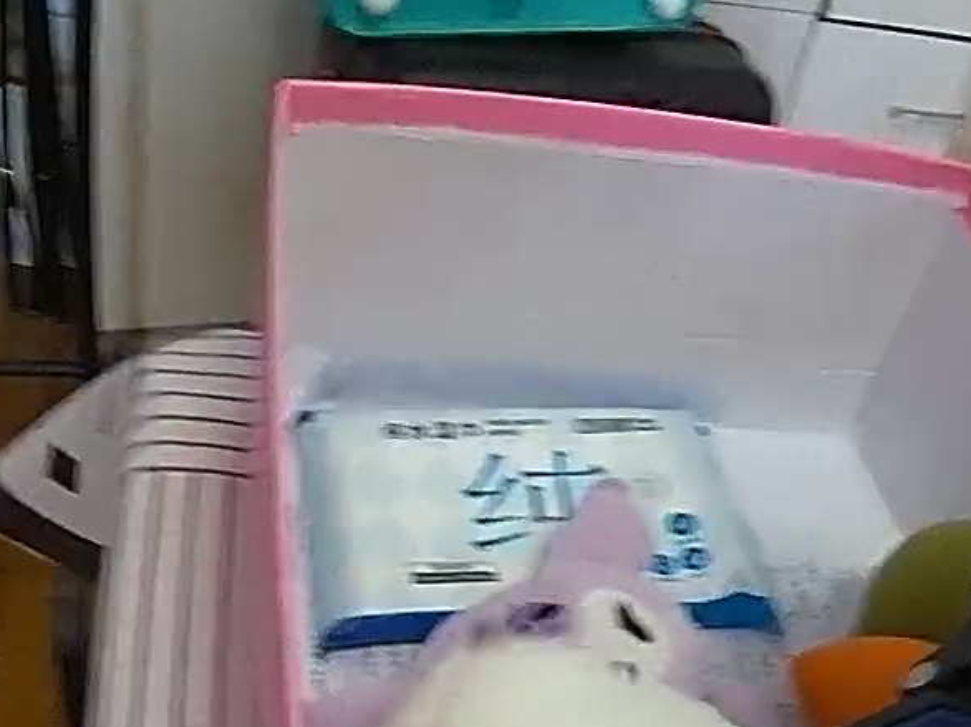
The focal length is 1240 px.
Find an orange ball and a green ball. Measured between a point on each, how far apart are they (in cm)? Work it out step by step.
Orange ball: pixel (844, 681), depth ≈ 30.3 cm
Green ball: pixel (927, 585), depth ≈ 31.6 cm
Offset in the image plane ≈ 3.4 cm
Depth offset = 31.6 - 30.3 = 1.3 cm
Distance = √(offset in the image plane² + depth offset²) = √(3.4² + 1.3²) = 3.6 cm
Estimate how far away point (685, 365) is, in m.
0.379
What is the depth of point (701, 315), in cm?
36.6
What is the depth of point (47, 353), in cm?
123.8
